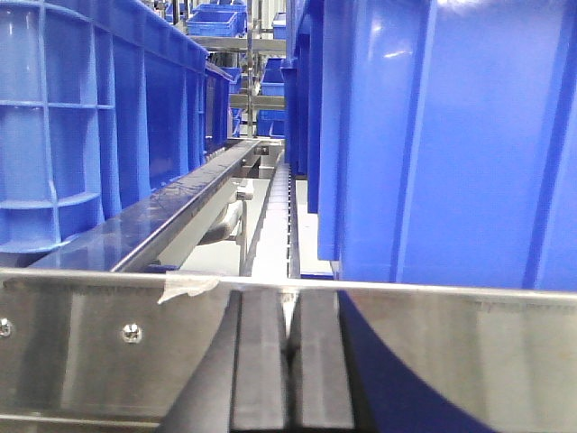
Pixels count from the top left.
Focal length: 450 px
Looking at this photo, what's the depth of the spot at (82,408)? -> It's roughly 19.7 centimetres from the lens.
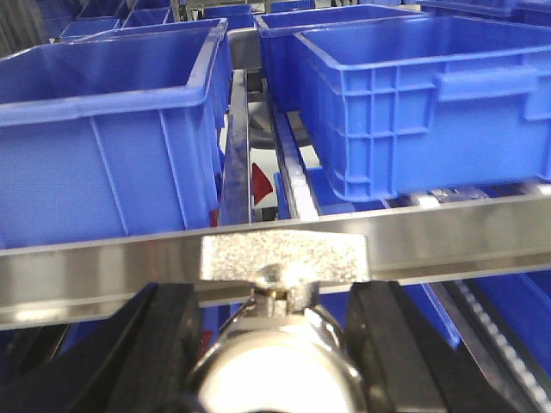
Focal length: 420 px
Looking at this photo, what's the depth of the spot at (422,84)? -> It's roughly 44.5 centimetres from the lens.
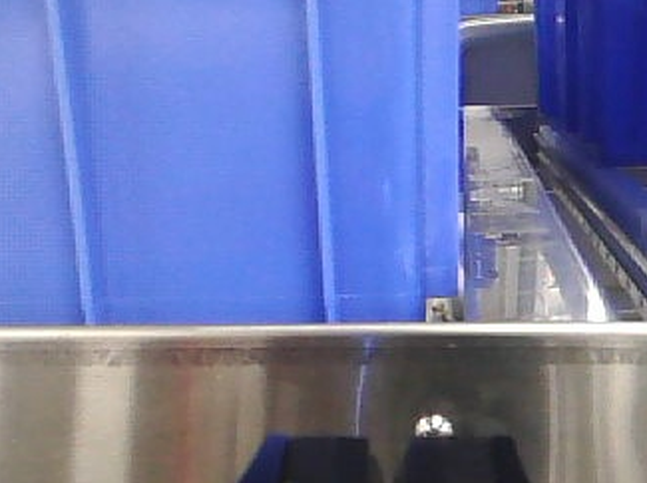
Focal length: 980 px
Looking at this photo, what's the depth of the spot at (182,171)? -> It's roughly 26.3 centimetres from the lens.
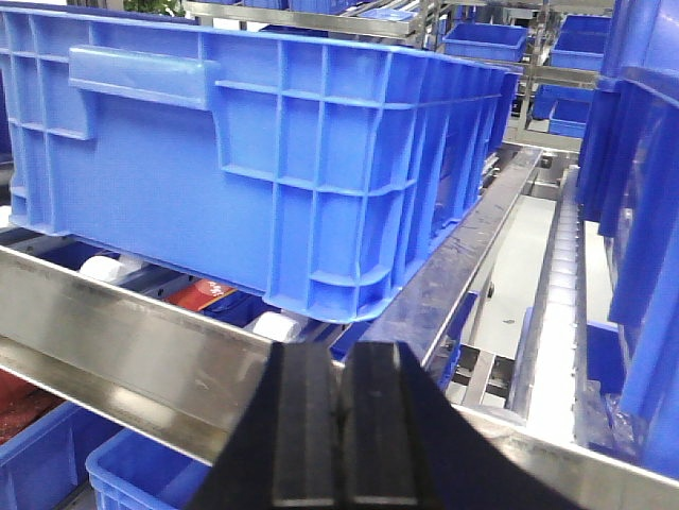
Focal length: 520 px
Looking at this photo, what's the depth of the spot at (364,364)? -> It's roughly 10.2 centimetres from the lens.
